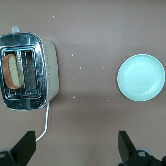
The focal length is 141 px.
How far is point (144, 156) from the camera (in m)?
0.10
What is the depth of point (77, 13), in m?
0.58
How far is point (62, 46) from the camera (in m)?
0.60
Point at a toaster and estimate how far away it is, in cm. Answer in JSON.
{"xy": [27, 69], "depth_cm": 47.0}
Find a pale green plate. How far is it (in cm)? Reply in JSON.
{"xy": [141, 78], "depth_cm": 59.9}
